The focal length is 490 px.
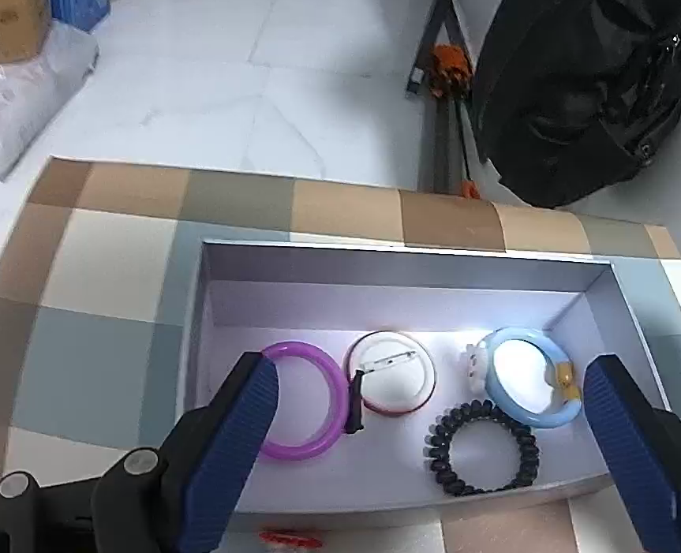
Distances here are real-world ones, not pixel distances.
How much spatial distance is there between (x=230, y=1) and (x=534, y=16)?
3.573 ft

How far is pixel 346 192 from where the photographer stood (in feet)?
0.936

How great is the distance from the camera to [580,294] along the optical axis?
0.716 ft

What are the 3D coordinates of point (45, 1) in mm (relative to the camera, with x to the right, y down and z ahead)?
(-651, -539, 761)

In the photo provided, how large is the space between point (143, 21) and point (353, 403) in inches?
50.36

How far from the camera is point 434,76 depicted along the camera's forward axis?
3.368 feet

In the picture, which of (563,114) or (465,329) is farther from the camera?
(563,114)

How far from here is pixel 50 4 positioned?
813 mm

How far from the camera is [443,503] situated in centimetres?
13.2

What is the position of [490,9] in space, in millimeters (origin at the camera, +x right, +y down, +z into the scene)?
(330, -621, 969)

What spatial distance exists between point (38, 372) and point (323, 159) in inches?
30.45

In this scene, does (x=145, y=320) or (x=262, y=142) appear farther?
(x=262, y=142)

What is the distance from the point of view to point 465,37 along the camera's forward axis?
44.97 inches

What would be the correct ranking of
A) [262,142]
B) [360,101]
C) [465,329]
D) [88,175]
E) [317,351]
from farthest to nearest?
1. [360,101]
2. [262,142]
3. [88,175]
4. [465,329]
5. [317,351]

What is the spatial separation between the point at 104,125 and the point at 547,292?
3.047 ft

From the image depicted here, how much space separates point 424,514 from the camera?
0.497ft

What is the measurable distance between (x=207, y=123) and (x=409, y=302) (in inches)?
32.51

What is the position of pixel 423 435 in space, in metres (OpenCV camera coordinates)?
(0.034, 0.071, 0.204)

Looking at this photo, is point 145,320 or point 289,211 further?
point 289,211

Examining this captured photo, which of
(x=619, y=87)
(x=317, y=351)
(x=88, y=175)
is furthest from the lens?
(x=619, y=87)

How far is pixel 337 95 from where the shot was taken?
1.032 meters

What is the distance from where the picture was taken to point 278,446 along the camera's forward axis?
0.188 m

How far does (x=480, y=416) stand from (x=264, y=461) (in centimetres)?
9.7
